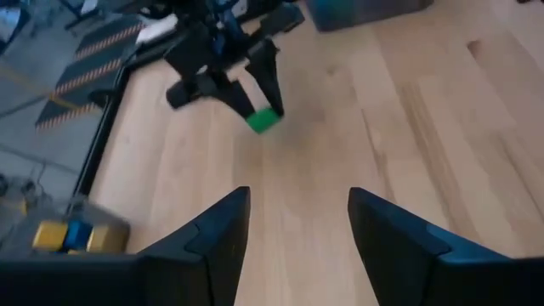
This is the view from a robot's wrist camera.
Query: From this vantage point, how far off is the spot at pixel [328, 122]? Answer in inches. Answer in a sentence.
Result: The camera sees the spot at pixel [328, 122] at a depth of 14.5 inches.
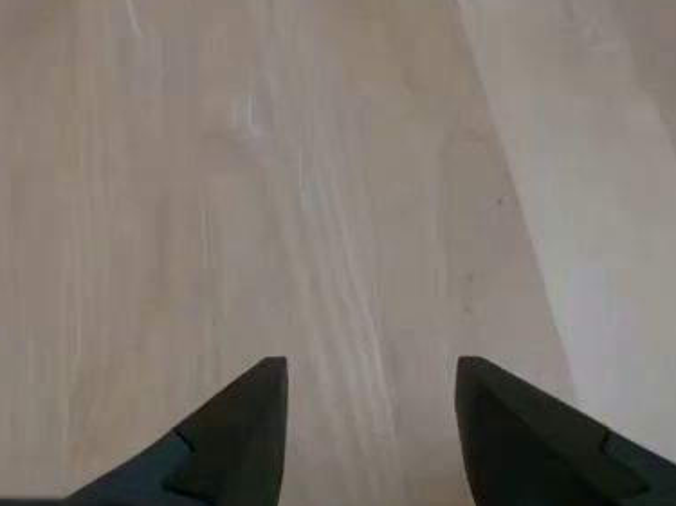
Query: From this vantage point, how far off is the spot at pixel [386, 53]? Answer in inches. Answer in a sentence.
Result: The camera sees the spot at pixel [386, 53] at a depth of 8.0 inches.
